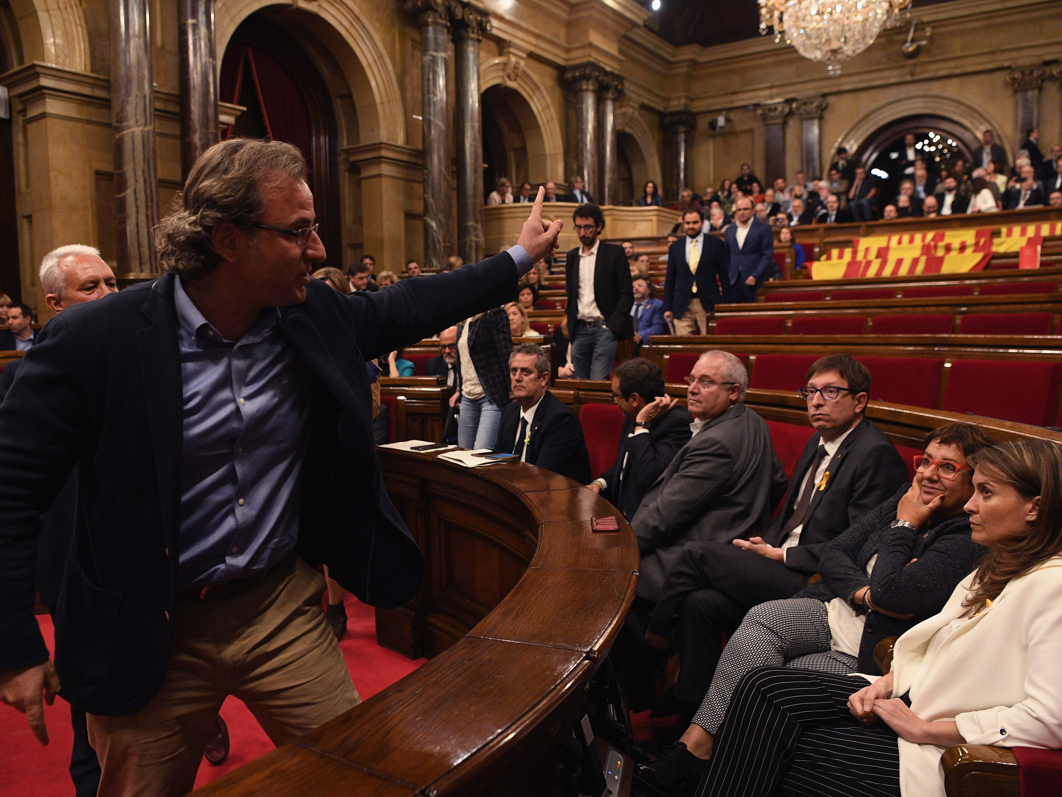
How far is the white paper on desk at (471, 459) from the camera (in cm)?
266.2
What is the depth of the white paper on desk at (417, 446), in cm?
296.1
